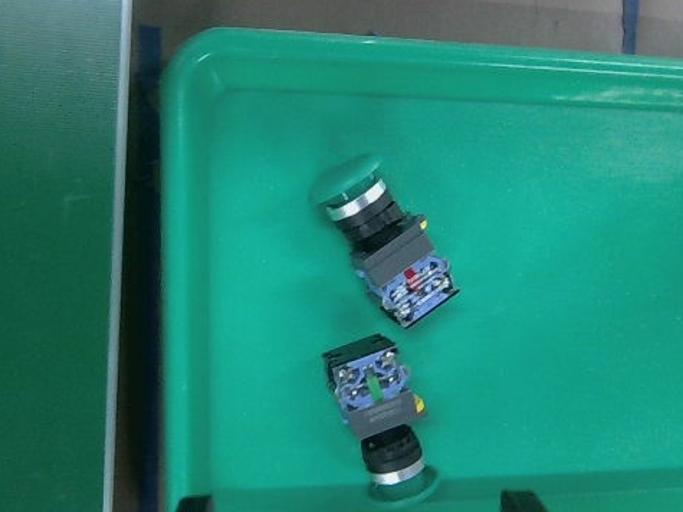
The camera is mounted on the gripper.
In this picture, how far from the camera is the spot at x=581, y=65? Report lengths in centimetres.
~32.4 cm

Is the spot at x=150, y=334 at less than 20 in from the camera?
yes

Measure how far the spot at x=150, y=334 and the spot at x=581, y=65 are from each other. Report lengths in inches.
~9.5 in

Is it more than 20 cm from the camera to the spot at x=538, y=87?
yes

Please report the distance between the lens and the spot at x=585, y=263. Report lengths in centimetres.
~35.7 cm

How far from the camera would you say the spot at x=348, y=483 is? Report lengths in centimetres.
~34.5 cm

